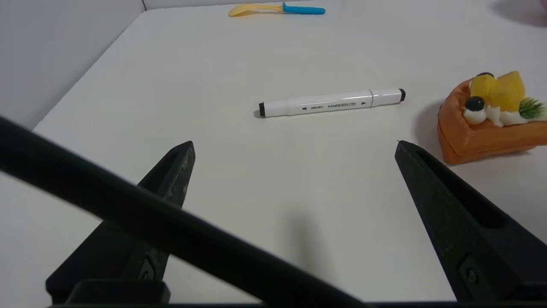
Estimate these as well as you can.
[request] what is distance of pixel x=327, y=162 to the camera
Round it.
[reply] 9 inches
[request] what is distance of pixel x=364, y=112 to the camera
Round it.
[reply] 11 inches
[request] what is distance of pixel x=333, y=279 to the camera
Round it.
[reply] 7 inches
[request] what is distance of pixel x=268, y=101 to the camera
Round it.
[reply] 12 inches
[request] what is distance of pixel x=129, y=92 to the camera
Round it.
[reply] 13 inches
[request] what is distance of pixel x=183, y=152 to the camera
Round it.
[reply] 4 inches
